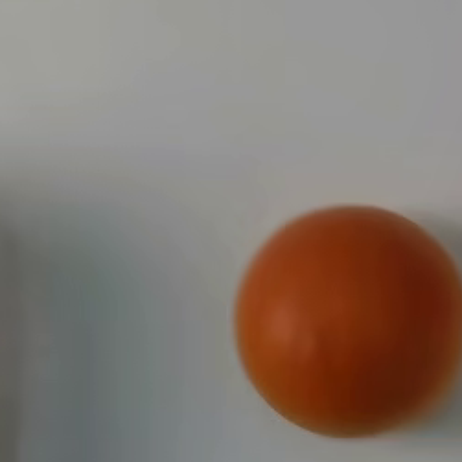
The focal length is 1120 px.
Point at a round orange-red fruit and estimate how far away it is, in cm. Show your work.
Pixel: (350, 319)
Edges: (350, 207), (350, 437)
Apparent size = 437 − 207 = 230 px
Actual size ≈ 6.9 cm
Depth = focal length × actual size / apparent size = 1120 × 6.9 / 230 = 33.6 cm
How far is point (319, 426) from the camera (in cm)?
33.0
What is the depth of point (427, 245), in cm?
33.3
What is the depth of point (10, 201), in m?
0.391
